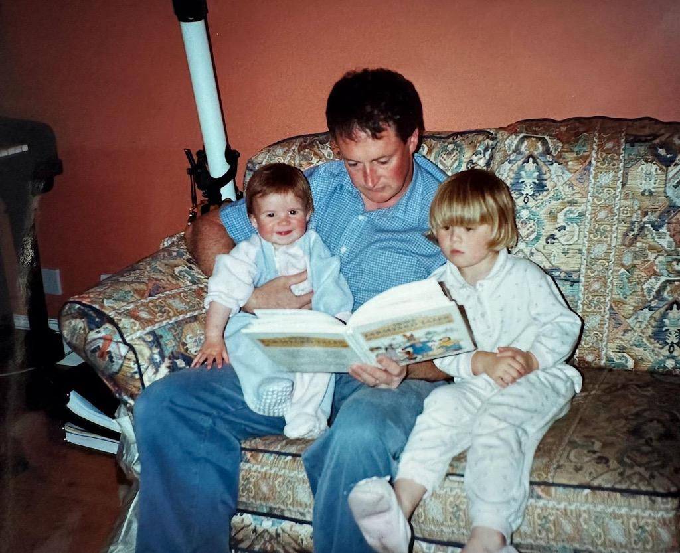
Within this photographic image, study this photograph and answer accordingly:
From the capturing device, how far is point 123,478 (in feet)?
7.45

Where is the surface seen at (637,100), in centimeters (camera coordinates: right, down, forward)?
(89, -53, 204)

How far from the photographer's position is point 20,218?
3008mm

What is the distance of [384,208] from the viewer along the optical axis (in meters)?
1.87

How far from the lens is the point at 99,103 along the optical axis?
286 centimetres

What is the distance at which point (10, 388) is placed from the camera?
2.88 meters

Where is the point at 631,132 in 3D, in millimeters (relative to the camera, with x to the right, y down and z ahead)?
(788, -389, 1841)

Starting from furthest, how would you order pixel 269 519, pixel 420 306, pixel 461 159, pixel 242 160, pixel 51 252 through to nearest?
pixel 51 252
pixel 242 160
pixel 461 159
pixel 269 519
pixel 420 306

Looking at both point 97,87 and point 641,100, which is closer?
point 641,100

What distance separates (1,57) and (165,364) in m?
1.96

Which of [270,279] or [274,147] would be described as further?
[274,147]

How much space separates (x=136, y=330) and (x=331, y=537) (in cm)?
72

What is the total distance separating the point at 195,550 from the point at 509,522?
0.75 meters

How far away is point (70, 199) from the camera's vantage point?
10.1ft

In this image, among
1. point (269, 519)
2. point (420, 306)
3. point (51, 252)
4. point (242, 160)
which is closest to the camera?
point (420, 306)

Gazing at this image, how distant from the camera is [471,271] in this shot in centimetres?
171

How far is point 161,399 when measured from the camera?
1636 millimetres

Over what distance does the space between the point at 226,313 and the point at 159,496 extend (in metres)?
0.48

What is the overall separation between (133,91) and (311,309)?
146 cm

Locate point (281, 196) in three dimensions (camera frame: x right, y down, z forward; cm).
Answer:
(-15, -21, 177)

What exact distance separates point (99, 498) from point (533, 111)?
1857 mm

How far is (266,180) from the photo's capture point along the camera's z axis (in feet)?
5.84

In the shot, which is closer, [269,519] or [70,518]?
[269,519]
